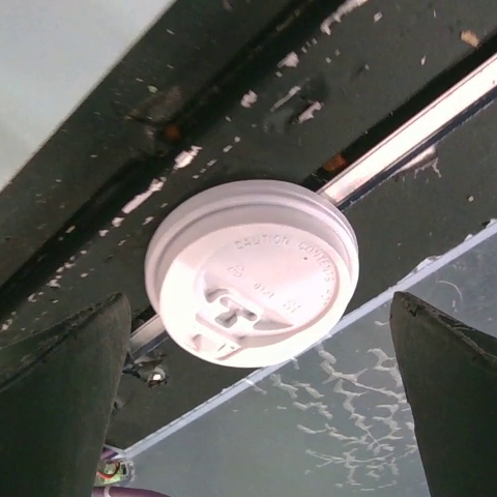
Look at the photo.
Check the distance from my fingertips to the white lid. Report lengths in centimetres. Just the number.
2.8
